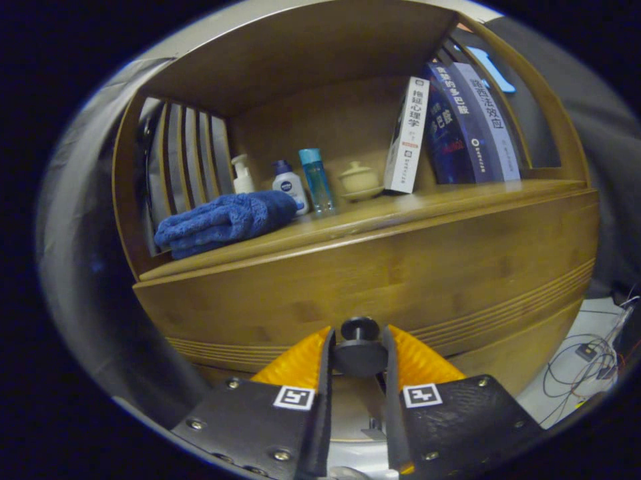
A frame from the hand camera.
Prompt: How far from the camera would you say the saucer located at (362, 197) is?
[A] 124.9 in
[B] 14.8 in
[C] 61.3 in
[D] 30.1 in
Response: B

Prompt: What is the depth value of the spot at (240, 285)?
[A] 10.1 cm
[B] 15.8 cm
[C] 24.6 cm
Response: B

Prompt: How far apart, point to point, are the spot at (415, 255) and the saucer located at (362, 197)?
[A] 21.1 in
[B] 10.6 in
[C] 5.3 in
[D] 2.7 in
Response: B

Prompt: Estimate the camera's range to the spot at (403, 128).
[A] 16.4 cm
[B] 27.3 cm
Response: B

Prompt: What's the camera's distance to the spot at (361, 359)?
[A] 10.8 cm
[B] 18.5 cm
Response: A

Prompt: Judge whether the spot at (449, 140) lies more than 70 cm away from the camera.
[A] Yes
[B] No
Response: B

